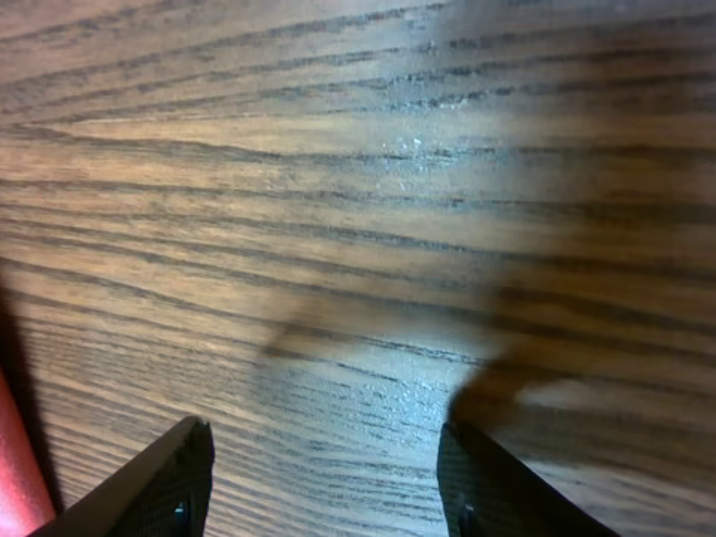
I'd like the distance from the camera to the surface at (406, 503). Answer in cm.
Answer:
11
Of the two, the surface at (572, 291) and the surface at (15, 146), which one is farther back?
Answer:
surface at (15, 146)
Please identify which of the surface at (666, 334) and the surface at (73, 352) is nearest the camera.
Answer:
surface at (666, 334)
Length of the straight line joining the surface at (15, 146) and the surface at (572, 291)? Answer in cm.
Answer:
12
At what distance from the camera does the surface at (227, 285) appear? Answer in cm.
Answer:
10
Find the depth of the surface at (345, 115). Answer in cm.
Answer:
8
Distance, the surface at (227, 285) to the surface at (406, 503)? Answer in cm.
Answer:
6
